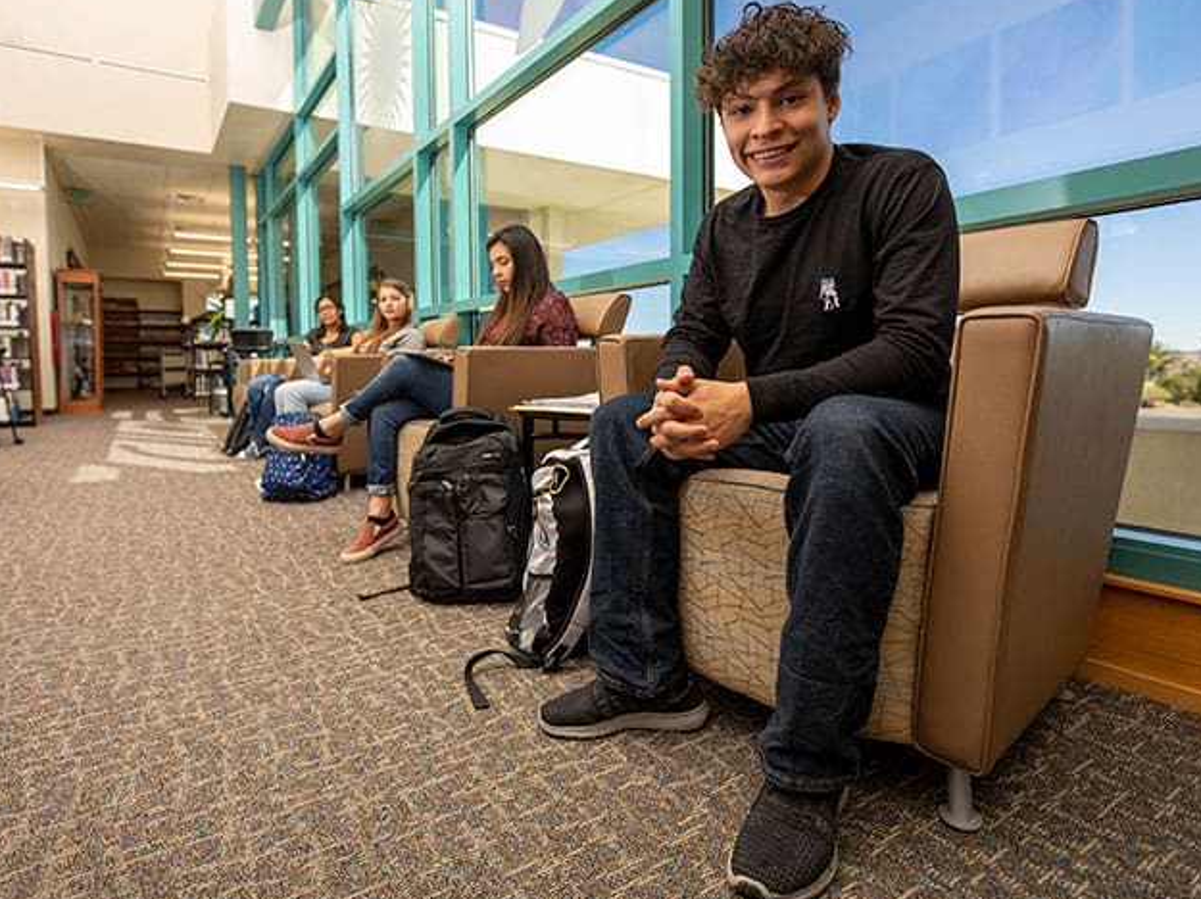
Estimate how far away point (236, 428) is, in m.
4.926
